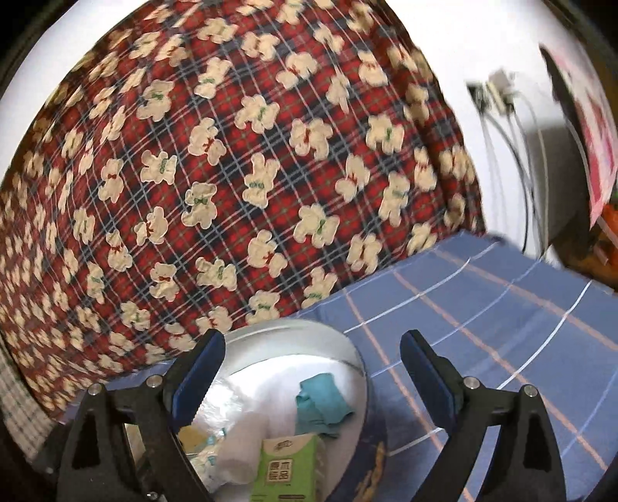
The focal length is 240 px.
<question>Need the farther of the spot at (272,186) and the spot at (409,411) from the camera. Tell me briefly.</question>
<answer>The spot at (272,186), by depth.</answer>
<question>Would you say the spot at (269,350) is behind the spot at (279,253), depth-wise, from the camera's view?</question>
<answer>no</answer>
<question>Looking at this photo, what's the depth of the spot at (202,242) (mm)? Tell me briefly.</question>
<answer>357 millimeters, roughly.</answer>
<question>How far away does the spot at (336,461) sit from the point where this was shot (mm)? Tell me briefly.</question>
<answer>137 millimeters from the camera.</answer>
<question>Is the spot at (309,95) more than 200 millimeters from where the picture was taken?</question>
<answer>yes</answer>
